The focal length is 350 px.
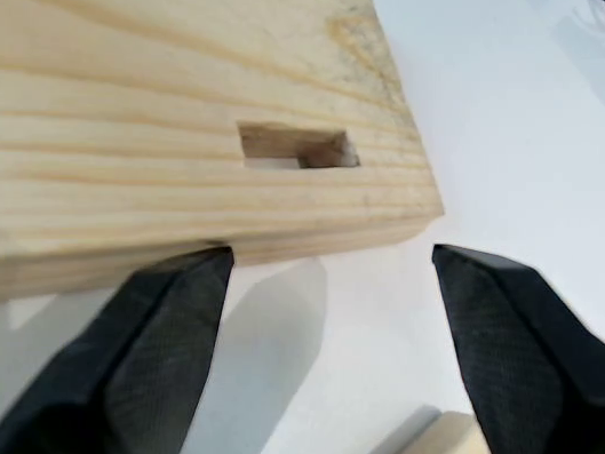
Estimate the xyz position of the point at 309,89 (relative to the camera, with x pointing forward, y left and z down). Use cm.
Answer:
(12.1, -0.3, -4.7)

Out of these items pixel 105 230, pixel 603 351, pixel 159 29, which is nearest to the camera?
pixel 603 351

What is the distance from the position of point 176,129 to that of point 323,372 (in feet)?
0.27

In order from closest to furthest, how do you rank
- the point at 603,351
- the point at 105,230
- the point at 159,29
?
the point at 603,351, the point at 105,230, the point at 159,29

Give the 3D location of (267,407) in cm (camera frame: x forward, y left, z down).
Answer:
(10.0, 1.0, 5.3)

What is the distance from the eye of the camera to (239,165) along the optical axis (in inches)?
3.93

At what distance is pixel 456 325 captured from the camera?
0.278ft

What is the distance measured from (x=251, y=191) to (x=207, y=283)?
29 mm

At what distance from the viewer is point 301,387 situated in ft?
0.35

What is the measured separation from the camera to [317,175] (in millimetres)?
110

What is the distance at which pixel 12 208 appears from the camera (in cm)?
7.4

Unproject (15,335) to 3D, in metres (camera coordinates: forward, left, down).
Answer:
(0.088, 0.070, 0.027)

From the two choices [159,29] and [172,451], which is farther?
[159,29]

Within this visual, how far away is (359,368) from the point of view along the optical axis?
0.11 meters

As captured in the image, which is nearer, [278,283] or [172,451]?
[172,451]

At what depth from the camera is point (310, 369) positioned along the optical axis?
4.26 inches

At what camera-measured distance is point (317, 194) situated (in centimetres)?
10.8

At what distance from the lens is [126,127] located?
89mm

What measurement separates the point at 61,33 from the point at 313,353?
11.0cm

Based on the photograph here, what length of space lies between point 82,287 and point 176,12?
8.2cm

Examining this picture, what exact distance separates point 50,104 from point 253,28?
0.214 ft

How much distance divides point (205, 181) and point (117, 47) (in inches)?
1.61
